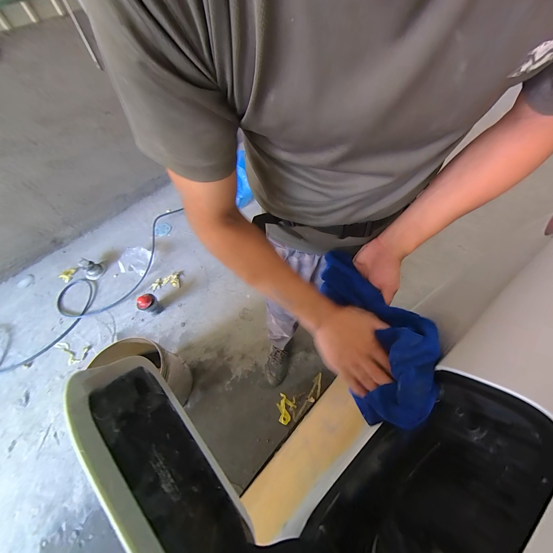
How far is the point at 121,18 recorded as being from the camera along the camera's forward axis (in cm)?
15.7

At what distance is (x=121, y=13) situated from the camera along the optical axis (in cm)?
15.5

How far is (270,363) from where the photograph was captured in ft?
3.76

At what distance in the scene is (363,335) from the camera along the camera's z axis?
388mm

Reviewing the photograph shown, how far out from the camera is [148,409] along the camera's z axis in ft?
0.58

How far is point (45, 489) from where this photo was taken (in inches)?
38.81

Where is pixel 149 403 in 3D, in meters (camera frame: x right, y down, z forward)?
(-0.095, 0.095, 0.181)

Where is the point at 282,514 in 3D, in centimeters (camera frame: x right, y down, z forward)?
(0.8, 30.3, 30.9)

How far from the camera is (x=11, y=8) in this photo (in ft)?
3.36

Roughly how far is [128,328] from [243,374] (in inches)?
27.85

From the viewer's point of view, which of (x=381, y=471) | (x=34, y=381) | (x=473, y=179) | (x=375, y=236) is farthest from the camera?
(x=34, y=381)

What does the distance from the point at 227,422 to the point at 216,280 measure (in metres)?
0.73

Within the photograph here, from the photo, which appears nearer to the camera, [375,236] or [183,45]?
[183,45]

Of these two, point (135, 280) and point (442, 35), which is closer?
point (442, 35)

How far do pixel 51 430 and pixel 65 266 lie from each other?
3.030 ft

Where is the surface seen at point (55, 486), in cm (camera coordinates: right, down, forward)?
(-91.0, 86.2, 99.6)

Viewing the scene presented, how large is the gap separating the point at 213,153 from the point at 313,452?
426 millimetres

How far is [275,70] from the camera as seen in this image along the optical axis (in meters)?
0.18

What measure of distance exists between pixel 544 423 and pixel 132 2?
1.441 feet

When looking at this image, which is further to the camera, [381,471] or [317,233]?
[317,233]

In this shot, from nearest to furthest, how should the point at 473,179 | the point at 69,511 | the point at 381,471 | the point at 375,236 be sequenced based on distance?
the point at 381,471 → the point at 473,179 → the point at 375,236 → the point at 69,511

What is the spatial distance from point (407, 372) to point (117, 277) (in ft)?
5.50

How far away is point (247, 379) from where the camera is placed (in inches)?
45.64
